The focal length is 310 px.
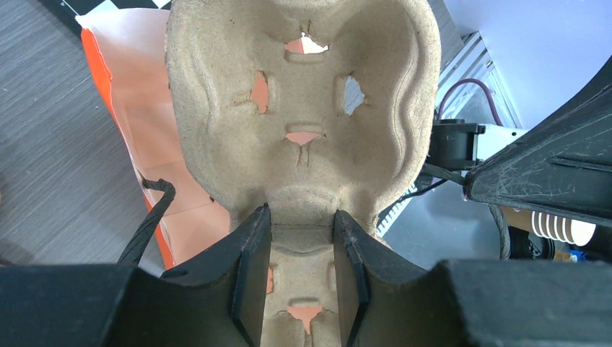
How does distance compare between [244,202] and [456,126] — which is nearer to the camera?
[244,202]

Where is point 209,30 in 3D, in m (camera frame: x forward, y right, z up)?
(0.116, -0.036, 0.055)

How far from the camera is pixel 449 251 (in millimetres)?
659

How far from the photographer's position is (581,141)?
0.435ft

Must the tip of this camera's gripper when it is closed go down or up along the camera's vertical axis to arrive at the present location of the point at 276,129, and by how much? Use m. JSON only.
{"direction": "up", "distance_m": 0.041}

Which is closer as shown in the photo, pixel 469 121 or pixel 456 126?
pixel 456 126

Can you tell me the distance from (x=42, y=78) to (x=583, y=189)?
462mm

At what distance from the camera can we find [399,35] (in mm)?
114

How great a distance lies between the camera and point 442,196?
24.98 inches

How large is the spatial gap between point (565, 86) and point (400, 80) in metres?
0.704

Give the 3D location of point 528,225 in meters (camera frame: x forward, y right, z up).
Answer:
(0.639, 0.461, -0.104)

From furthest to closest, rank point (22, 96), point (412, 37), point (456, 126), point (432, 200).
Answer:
1. point (432, 200)
2. point (456, 126)
3. point (22, 96)
4. point (412, 37)

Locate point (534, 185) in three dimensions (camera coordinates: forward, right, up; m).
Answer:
(0.142, 0.105, -0.004)

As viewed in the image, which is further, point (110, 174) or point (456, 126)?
point (456, 126)

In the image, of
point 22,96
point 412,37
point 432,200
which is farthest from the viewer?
point 432,200

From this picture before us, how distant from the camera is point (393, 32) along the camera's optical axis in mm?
116

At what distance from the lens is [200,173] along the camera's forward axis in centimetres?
13.2

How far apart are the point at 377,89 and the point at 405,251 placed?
0.525 meters

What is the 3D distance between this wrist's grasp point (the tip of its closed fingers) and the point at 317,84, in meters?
0.063

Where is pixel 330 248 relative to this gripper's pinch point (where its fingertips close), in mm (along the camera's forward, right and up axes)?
(1, 14, -17)

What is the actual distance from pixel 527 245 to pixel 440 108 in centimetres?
38.3

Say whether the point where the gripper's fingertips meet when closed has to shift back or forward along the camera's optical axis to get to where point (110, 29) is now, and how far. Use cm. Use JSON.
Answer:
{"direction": "forward", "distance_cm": 9.1}

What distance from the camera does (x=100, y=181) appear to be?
1.183 feet

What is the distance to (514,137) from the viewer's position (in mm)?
409

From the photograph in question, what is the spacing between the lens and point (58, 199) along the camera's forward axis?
34.3 centimetres

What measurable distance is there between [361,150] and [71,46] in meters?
0.365

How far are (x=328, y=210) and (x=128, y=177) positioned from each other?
1.059 feet
